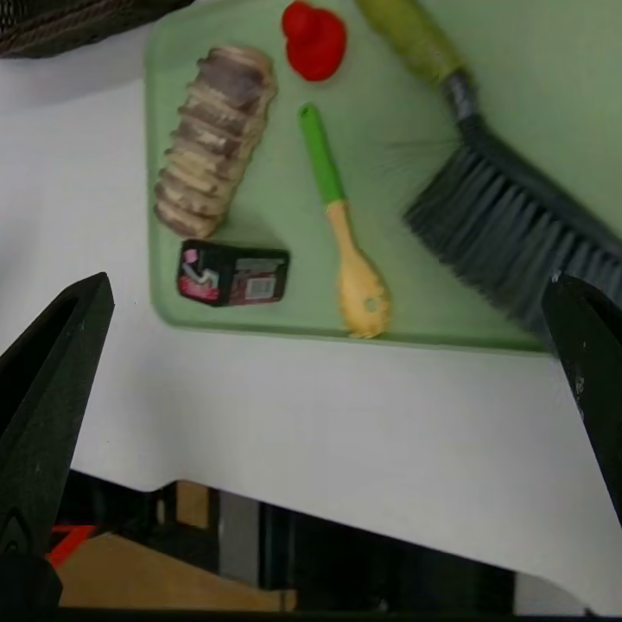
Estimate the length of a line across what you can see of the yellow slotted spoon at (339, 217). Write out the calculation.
Actual size ≈ 17.7 cm
Endpoints: (307, 104), (373, 336)
Size in pixels = sqrt((373 - 307)^2 + (336 - 104)^2) = 241 px
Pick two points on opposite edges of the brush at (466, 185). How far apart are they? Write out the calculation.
Actual size ≈ 7.0 cm
Endpoints: (413, 233), (509, 148)
Size in pixels = sqrt((509 - 413)^2 + (233 - 148)^2) = 128 px
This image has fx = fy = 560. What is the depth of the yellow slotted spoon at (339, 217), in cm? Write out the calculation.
Depth = focal length * actual size / size in pixels = 560 * 17.7 / 241 = 41.1 cm
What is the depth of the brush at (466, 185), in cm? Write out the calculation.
Depth = focal length * actual size / size in pixels = 560 * 7.0 / 128 = 30.6 cm
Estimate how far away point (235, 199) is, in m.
0.47
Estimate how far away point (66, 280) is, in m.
0.60
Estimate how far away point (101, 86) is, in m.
0.55
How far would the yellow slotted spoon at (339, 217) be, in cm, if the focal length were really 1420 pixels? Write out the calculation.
Depth = focal length * actual size / size in pixels = 1420 * 17.7 / 241 = 104.3 cm
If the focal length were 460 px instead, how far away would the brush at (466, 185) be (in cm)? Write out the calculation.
Depth = focal length * actual size / size in pixels = 460 * 7.0 / 128 = 25.2 cm
